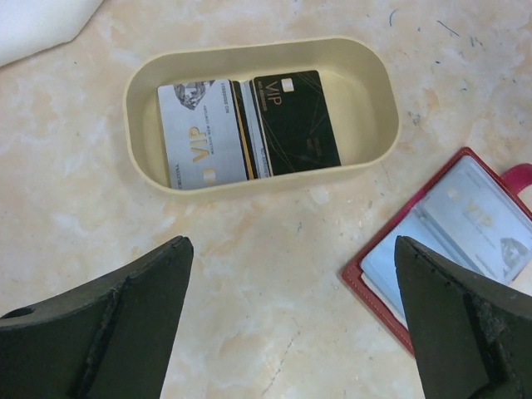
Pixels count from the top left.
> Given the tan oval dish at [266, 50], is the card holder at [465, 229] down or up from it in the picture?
down
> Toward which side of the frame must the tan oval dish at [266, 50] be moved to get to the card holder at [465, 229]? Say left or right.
right
